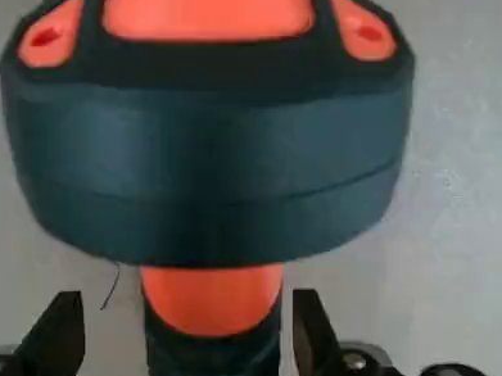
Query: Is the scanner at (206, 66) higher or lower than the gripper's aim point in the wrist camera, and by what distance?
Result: 7.3 centimeters up
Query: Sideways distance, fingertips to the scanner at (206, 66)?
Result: 0.7 centimeters to the right
